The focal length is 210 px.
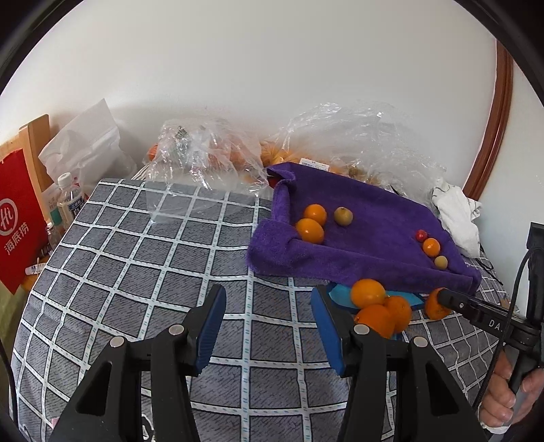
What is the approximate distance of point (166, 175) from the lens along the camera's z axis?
0.262 m

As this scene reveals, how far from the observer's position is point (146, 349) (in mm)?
64

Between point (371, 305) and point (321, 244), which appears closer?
point (371, 305)

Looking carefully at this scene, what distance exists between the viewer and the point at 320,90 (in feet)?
1.209

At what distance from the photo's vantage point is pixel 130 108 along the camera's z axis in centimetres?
36.4

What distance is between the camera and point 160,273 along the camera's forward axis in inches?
7.02

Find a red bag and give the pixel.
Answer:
(17, 220)

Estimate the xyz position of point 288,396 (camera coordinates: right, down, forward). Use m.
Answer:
(0.014, 0.116, 0.118)

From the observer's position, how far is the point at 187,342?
0.224 ft

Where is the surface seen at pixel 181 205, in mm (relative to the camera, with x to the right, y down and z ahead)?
(-112, -39, 251)

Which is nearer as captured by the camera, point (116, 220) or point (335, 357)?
point (335, 357)

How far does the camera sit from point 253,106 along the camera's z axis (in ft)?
1.294

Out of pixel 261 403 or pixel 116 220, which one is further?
pixel 116 220

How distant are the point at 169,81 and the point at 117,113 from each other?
0.171 m

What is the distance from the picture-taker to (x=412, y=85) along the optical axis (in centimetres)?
32.6

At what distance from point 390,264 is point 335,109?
31.3 centimetres

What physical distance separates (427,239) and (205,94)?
1.724 ft

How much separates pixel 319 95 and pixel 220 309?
1.520ft
